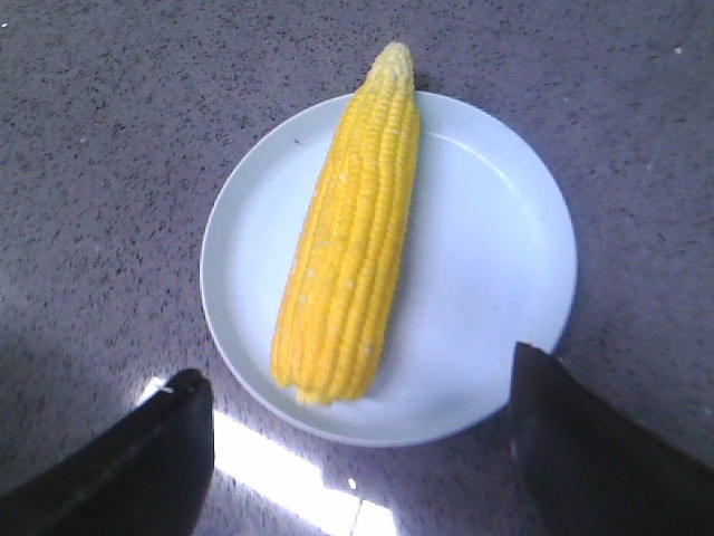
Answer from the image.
> does the point at [336, 451] exceed 20 inches in distance from the camera
Yes or no?
no
> Tell me: the point at [599, 275] or the point at [647, 474], which is nearer the camera?
the point at [647, 474]
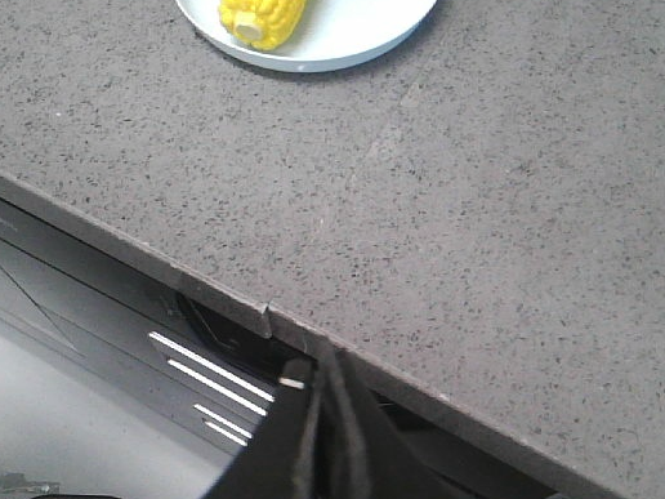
> does the point at [401, 227] exceed 21 inches in distance from the camera
Yes or no?
no
> Tell me: the point at [508, 142] or the point at [584, 484], which is nearer the camera?
the point at [584, 484]
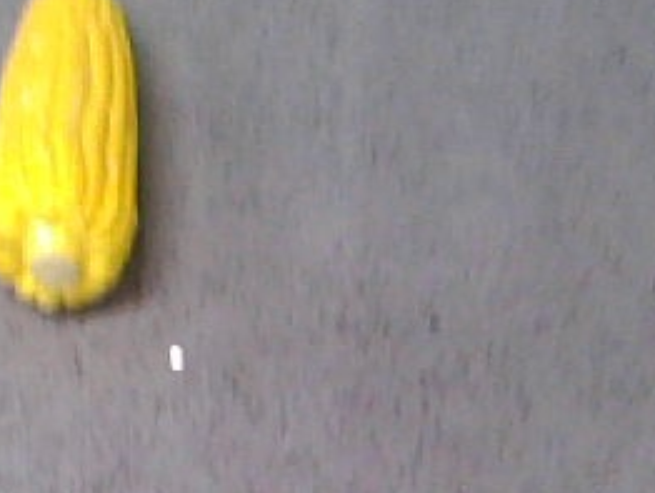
> does the point at [41, 181] exceed 6 inches in distance from the camera
Yes or no?
yes
> Tell me: the point at [523, 66] or the point at [58, 449], which is nearer the camera?
the point at [58, 449]
